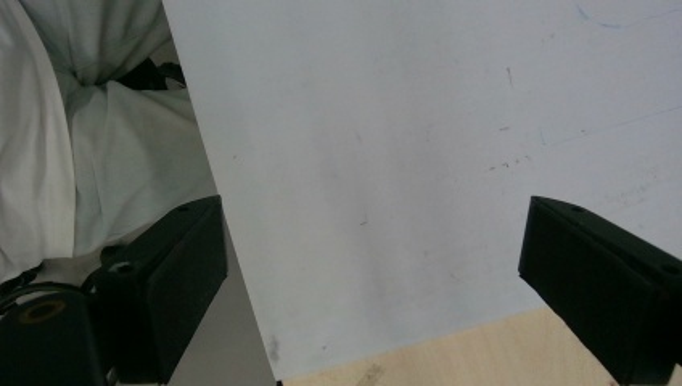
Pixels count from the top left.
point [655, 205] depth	27.3 cm.
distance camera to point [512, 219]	27.1 cm.
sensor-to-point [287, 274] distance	26.8 cm.
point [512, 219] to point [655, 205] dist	11.5 cm.
